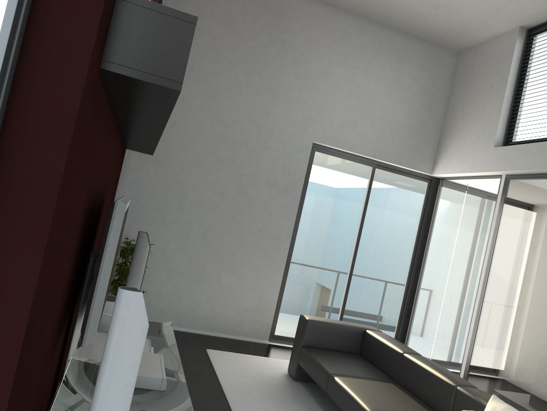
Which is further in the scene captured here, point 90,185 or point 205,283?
point 205,283

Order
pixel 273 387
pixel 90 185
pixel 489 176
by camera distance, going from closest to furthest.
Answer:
1. pixel 90 185
2. pixel 273 387
3. pixel 489 176

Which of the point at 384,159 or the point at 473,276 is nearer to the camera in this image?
the point at 473,276

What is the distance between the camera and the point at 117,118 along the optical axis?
2969 millimetres

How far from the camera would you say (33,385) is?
79.9 inches

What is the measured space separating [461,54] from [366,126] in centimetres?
178

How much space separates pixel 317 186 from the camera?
20.9 ft

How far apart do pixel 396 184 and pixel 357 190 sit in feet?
2.03

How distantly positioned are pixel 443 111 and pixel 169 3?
3.98 metres

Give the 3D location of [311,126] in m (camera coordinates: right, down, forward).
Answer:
(0.50, -1.03, 6.22)

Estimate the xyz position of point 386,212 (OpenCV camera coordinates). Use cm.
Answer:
(160, 9, 671)

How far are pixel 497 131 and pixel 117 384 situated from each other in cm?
524

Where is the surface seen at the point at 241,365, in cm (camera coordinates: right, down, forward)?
(-34, 169, 501)

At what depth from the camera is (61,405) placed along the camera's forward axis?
2396mm

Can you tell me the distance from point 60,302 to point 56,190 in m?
1.03

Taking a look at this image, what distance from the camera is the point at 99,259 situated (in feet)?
8.54

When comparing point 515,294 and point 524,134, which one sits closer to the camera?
point 515,294

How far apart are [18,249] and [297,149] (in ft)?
16.1

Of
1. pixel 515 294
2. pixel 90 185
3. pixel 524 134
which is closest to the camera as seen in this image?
pixel 90 185

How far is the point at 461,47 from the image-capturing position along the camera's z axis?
661 centimetres

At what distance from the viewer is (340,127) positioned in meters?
6.33

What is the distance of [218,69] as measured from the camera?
586 centimetres

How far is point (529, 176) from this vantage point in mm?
5233
